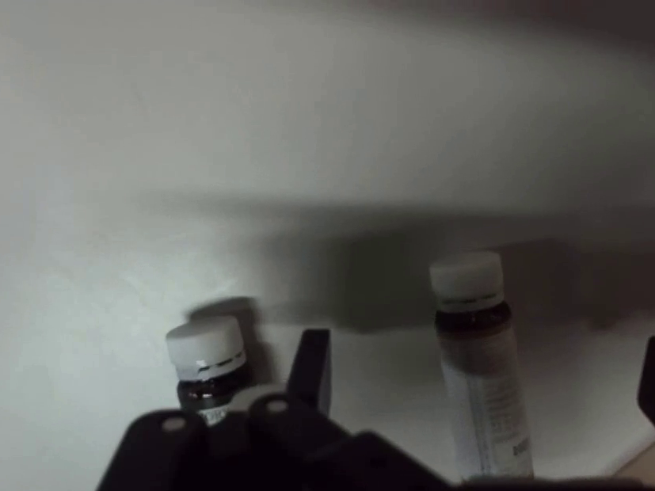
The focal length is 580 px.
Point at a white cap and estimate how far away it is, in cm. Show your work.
Position in the image: (467, 275)
Edge pixels: (433, 288), (502, 276)
Apparent span = sqrt((502 - 433)^2 + (288 - 276)^2) = 70 px
Actual span ≈ 2.1 cm
Depth = focal length * actual span / apparent span = 580 * 2.1 / 70 = 17.4 cm
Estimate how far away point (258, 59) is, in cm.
17.2
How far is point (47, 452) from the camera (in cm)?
19.5
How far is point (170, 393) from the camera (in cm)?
19.3
